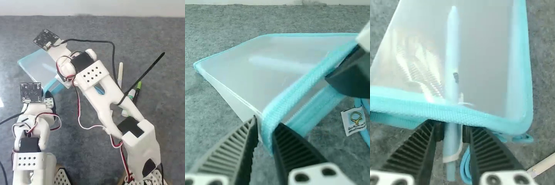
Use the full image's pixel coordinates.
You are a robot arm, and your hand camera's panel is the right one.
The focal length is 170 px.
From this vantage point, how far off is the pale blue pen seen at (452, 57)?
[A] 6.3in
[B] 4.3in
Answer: A
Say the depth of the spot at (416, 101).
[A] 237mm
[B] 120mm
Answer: B
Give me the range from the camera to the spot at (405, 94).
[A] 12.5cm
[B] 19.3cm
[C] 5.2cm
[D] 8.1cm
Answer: A
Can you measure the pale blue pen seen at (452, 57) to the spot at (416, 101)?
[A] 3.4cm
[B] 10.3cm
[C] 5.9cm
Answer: C
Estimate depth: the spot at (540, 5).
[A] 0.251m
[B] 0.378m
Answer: A
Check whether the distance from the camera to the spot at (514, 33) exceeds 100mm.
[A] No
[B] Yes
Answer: B
